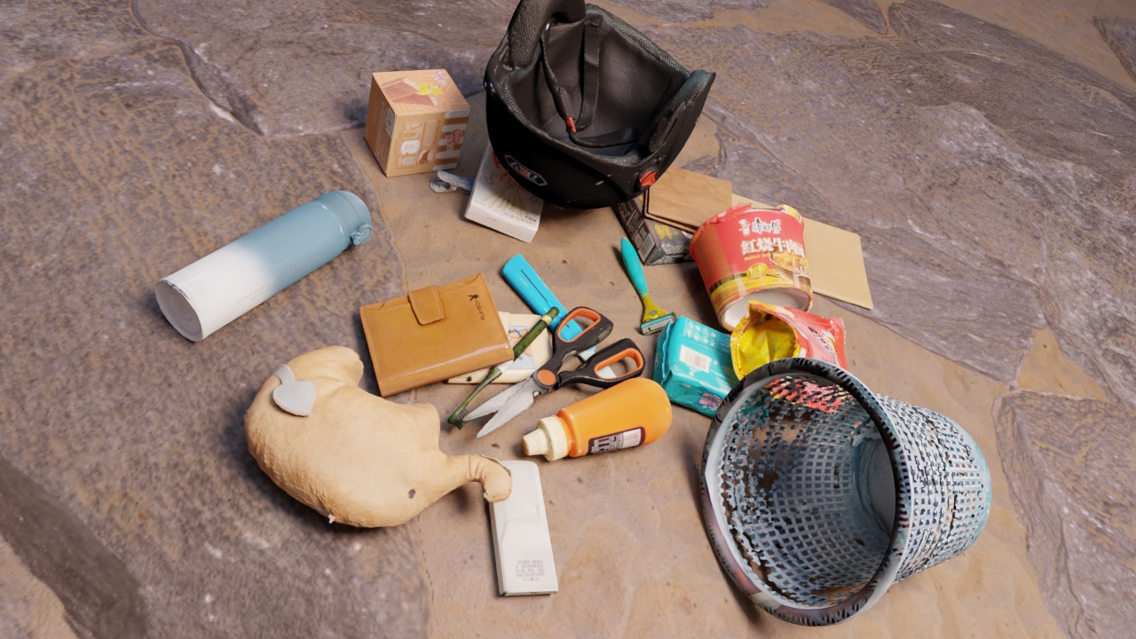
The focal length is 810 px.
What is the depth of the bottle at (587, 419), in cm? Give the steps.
Opposite edges: (522, 449), (669, 401)
Physical size across the line of sight: about 14.9 cm
Size in pixels = sqrt((669 - 522)^2 + (449 - 401)^2) = 155 px
Depth = focal length * physical size / size in pixels = 810 * 14.9 / 155 = 77.9 cm
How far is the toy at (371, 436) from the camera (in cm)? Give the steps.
Opposite edges: (292, 358), (496, 501)
Physical size across the line of sight: about 21.0 cm
Size in pixels = sqrt((496 - 292)^2 + (501 - 358)^2) = 249 px
Depth = focal length * physical size / size in pixels = 810 * 21.0 / 249 = 68.3 cm
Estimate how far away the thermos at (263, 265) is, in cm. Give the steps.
Opposite edges: (164, 316), (368, 209)
Physical size across the line of sight: about 22.5 cm
Size in pixels = sqrt((368 - 164)^2 + (316 - 209)^2) = 230 px
Depth = focal length * physical size / size in pixels = 810 * 22.5 / 230 = 79.2 cm
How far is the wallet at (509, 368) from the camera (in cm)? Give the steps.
Opposite edges: (447, 383), (539, 316)
Physical size across the line of sight: about 11.7 cm
Size in pixels = sqrt((539 - 447)^2 + (383 - 316)^2) = 114 px
Depth = focal length * physical size / size in pixels = 810 * 11.7 / 114 = 83.1 cm
